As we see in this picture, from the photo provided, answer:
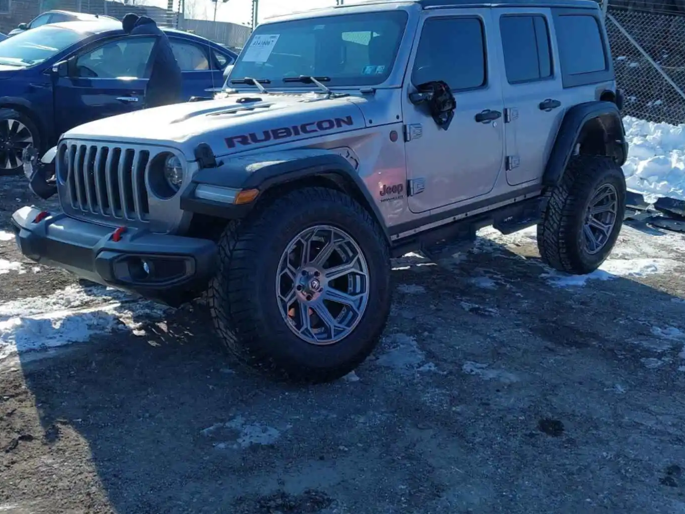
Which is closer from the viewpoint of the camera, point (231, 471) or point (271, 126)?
point (231, 471)

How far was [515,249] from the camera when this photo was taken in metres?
6.41

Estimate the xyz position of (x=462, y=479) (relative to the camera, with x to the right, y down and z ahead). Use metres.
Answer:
(0.48, 0.89, 2.98)

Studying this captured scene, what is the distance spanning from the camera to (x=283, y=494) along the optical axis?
2859 mm

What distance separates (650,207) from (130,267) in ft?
20.6

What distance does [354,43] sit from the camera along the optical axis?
4460mm

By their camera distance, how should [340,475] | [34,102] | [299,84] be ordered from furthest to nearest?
[34,102] > [299,84] > [340,475]

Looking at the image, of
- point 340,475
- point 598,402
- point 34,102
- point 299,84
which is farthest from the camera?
point 34,102

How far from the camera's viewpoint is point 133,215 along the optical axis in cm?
361

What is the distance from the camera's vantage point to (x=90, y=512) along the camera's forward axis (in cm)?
272

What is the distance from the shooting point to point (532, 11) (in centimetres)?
518

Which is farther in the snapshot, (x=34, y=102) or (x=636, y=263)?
(x=34, y=102)

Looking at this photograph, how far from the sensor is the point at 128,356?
3.96 meters

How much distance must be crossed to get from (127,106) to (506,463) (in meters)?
6.20

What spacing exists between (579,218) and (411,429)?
2.73 m

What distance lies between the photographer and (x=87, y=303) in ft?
15.3

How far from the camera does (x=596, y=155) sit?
566cm

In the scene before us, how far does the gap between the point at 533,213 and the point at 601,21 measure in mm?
1845

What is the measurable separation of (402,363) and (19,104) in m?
5.44

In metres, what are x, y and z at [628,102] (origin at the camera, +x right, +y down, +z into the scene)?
(4.70, -2.53, 11.76)

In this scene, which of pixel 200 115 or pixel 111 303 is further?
pixel 111 303

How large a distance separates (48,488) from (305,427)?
1.06 m

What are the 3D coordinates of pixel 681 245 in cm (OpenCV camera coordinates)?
(317, -11, 673)
